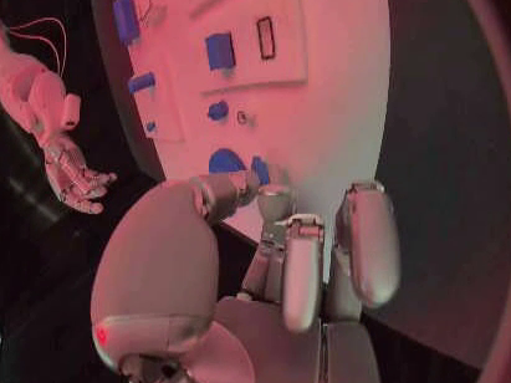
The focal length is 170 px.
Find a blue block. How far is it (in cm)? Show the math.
Position in the image: (219, 46)
Endpoints: (217, 33), (222, 68)
Span in the image = √((222 - 217)² + (68 - 33)²) = 35 px
True span ≈ 2.3 cm
Depth = focal length × true span / span in the image = 170 × 2.3 / 35 = 11.2 cm
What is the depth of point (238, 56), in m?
0.114
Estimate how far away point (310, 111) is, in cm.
10.7
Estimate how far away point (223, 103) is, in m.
0.154
